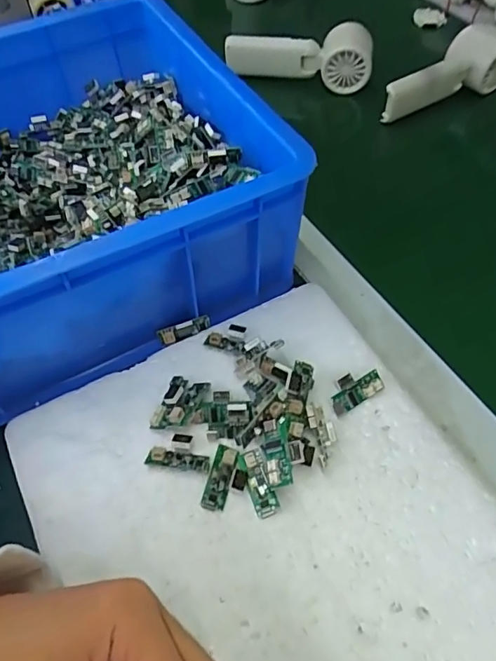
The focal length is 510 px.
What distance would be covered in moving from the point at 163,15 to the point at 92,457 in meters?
0.341

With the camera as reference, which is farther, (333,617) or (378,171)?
(378,171)

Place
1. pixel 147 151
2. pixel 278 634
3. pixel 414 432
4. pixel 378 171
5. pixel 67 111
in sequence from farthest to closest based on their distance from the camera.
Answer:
pixel 378 171 → pixel 67 111 → pixel 147 151 → pixel 414 432 → pixel 278 634

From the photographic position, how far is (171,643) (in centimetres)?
22.0

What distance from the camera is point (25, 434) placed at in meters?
0.336

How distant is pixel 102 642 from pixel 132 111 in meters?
0.392

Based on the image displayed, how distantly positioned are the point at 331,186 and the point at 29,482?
19.83 inches

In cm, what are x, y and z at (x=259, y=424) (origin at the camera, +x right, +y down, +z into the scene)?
(0.7, 5.7, 30.9)

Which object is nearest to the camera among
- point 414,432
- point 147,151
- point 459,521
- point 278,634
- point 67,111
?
point 278,634

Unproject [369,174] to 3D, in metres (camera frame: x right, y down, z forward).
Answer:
(0.147, -0.190, 0.618)

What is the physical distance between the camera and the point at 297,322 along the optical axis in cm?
38.3

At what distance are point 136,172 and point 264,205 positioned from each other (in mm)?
133

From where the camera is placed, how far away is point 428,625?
26.8 centimetres

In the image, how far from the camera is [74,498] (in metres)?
0.311

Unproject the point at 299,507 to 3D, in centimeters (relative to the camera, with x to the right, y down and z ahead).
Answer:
(3.0, 10.5, 30.3)

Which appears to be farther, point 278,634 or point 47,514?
point 47,514

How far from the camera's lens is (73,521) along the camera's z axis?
0.302 m

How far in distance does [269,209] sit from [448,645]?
26.3 cm

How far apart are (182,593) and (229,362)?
145mm

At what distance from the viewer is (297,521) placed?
11.76 inches

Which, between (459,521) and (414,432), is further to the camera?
(414,432)

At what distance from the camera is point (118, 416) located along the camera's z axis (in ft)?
1.108

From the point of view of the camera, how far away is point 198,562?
0.288m
